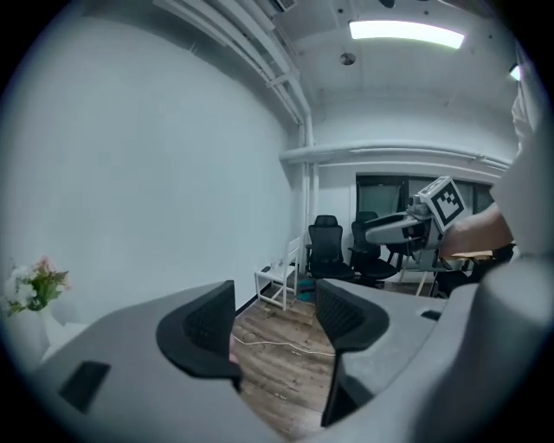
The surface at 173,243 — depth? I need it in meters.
0.760 m.
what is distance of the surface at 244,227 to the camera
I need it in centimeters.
Roughly 139.5 cm.
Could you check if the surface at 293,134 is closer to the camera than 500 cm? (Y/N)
Y
